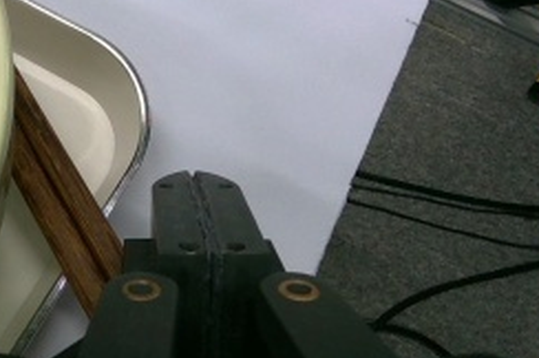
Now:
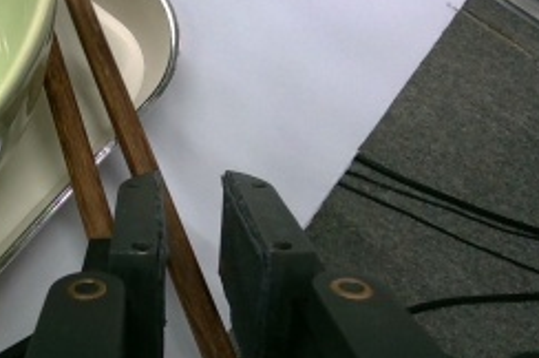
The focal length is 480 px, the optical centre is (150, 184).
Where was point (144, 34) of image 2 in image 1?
[108, 99]
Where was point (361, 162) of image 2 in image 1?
hidden
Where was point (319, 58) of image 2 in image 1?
[292, 95]
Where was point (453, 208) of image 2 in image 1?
[423, 197]
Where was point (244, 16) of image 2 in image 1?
[208, 63]
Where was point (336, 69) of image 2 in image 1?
[312, 103]
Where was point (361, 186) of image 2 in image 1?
hidden
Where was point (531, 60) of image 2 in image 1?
[465, 45]
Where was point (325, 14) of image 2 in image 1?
[290, 48]
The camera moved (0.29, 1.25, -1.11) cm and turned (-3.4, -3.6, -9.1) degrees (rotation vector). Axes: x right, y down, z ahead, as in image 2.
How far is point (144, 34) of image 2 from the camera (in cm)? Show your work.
Same point in image 1: (108, 99)
Lens distortion: small
Corrected for the turn = (108, 99) rotated by (3.4, 3.6, 9.1) degrees = (154, 66)
Parallax in y = 66 - 34 = 32 px
Pixels from centre = 66 - 184 = -118 px
Depth = (focal length · move down - pixels from centre · move ahead) / parallax = (480 · 1.25 - (-118) · (-1.11)) / 32 = (600 - 130.98) / 32 = 469.02 / 32 = 14.7 cm
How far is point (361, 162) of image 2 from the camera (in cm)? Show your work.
Same point in image 1: hidden, so can't triangulate
Estimated depth ≈ 82.9 cm
